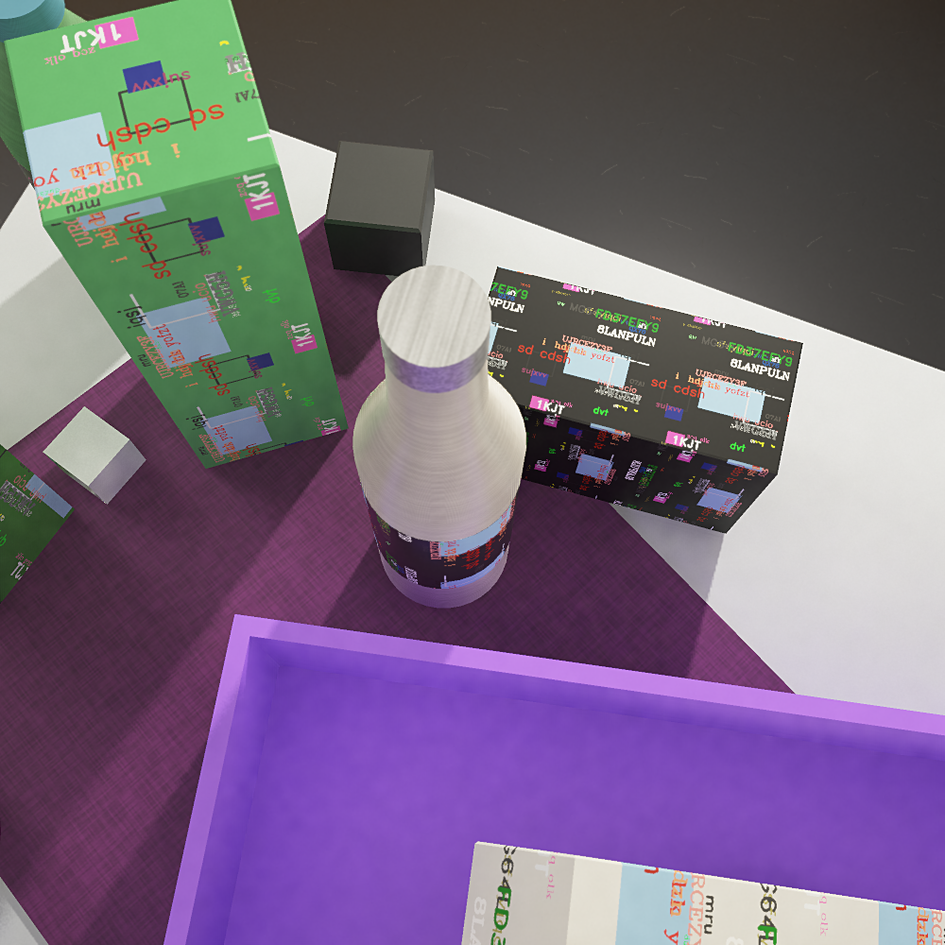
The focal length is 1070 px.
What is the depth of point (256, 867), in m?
0.452
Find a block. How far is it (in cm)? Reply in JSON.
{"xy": [380, 208], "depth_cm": 50.7}
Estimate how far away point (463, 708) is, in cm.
47.4
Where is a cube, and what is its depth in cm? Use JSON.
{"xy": [94, 455], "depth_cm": 48.5}
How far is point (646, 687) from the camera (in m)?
0.407
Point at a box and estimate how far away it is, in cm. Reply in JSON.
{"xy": [180, 219], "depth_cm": 32.7}
